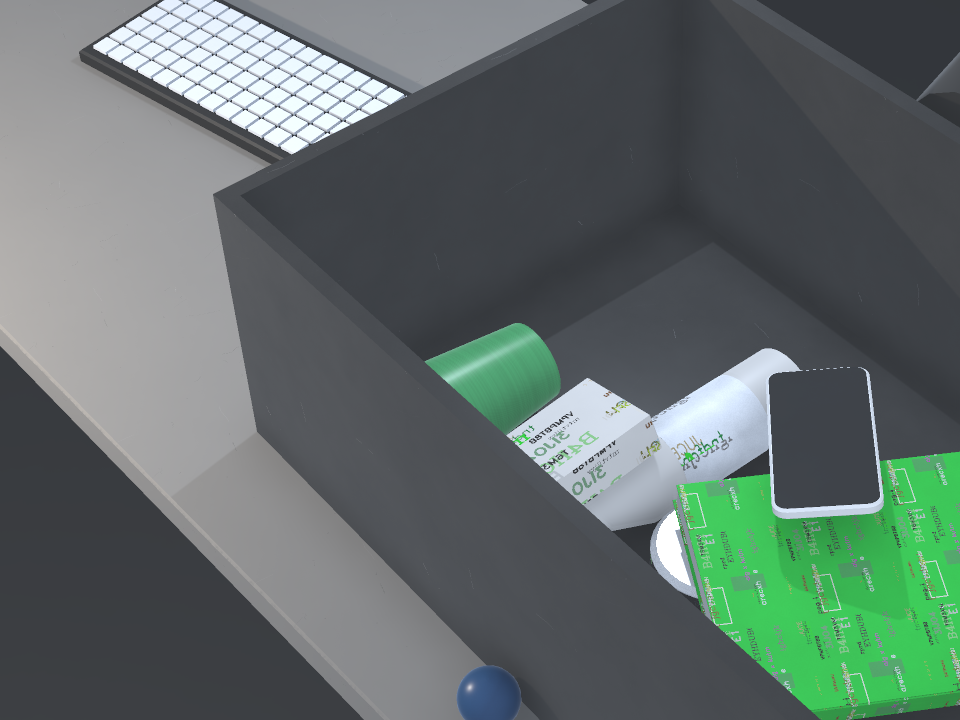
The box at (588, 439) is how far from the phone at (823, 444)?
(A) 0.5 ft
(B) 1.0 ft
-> A
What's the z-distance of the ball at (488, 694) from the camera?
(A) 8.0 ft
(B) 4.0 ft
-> B
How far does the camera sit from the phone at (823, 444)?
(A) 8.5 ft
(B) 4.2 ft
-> B
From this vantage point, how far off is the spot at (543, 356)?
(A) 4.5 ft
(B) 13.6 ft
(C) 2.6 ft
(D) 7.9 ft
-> A
